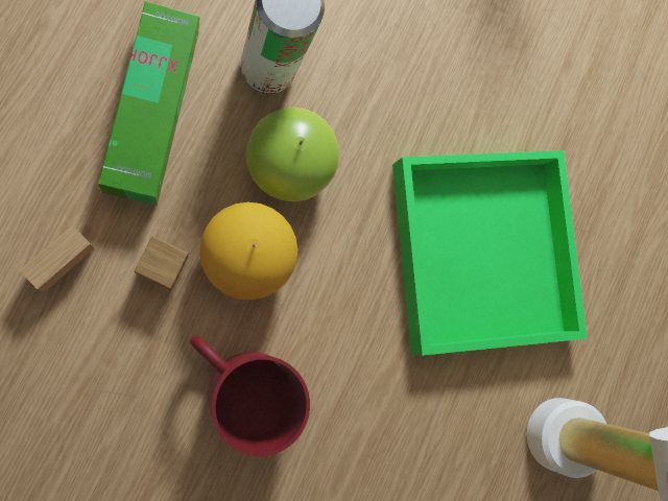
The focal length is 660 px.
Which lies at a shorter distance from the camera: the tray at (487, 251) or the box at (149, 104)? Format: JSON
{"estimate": "box"}
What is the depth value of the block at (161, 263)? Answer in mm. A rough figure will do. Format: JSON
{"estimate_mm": 552}
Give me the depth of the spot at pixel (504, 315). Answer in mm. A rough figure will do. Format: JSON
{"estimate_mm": 652}
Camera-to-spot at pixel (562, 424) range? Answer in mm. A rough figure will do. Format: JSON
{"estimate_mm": 619}
